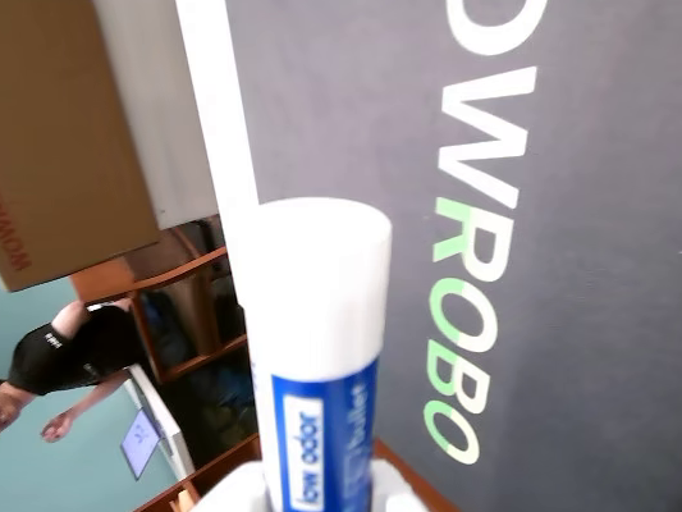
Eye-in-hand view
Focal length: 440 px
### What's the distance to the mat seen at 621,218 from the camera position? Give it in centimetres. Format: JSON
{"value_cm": 14.2}

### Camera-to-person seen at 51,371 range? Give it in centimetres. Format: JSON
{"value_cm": 111.3}

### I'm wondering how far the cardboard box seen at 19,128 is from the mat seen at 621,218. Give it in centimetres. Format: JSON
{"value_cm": 55.8}

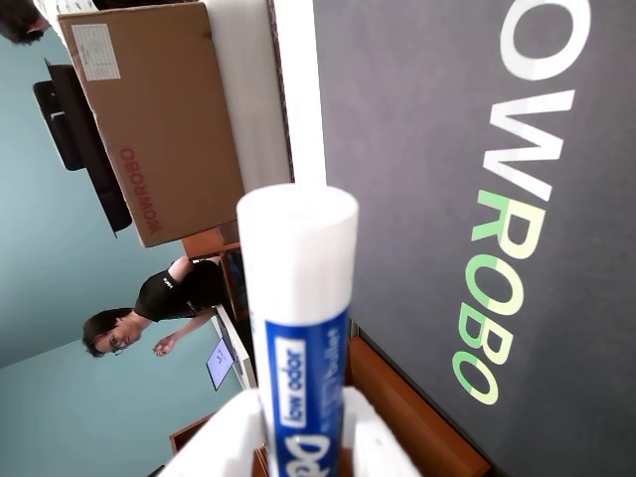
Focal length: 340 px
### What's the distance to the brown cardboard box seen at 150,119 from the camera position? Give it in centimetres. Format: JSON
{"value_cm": 51.1}

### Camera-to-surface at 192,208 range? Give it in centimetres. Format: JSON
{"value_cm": 60.6}

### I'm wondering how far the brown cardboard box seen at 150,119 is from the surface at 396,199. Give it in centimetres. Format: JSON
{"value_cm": 42.5}

